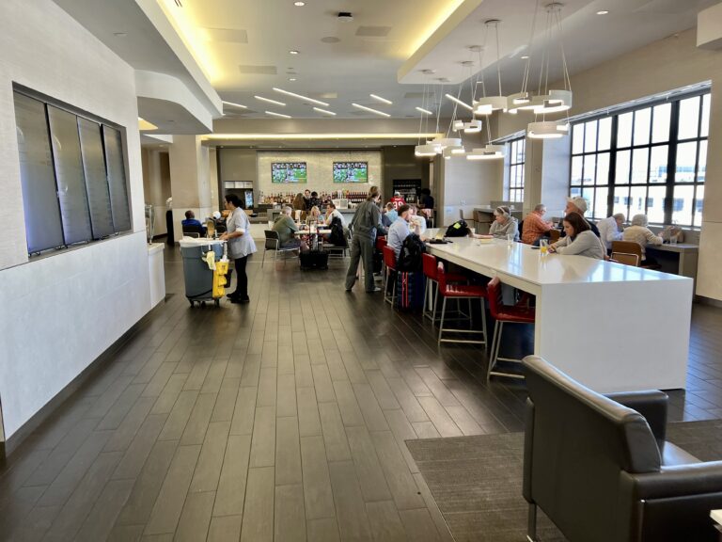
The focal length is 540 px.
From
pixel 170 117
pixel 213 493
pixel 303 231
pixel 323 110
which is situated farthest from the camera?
pixel 323 110

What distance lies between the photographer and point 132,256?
607cm

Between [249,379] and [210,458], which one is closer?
[210,458]

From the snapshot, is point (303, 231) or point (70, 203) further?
point (303, 231)

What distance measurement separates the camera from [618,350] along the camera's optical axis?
3953mm

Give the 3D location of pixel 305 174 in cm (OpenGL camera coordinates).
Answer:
(-207, 357, -1986)

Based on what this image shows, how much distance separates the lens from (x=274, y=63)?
9391mm

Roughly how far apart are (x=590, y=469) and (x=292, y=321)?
490cm

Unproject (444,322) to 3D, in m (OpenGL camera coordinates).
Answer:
(0.97, -0.60, -6.27)

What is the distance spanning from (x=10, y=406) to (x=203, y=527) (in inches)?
65.4

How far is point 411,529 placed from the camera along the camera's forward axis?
2.42 metres

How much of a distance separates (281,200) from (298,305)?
12.6 metres

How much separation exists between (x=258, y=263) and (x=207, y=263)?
4.58 meters

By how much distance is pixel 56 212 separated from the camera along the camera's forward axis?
4.14 m

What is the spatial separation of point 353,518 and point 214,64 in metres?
8.61

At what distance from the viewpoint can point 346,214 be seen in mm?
16219

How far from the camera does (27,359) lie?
349 cm

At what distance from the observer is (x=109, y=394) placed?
4.15 meters

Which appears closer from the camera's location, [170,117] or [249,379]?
[249,379]

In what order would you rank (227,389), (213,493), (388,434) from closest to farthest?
(213,493) → (388,434) → (227,389)

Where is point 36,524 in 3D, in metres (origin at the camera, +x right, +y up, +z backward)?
(-1.51, -1.18, -2.49)

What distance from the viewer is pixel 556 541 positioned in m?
2.33

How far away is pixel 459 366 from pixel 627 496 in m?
3.12
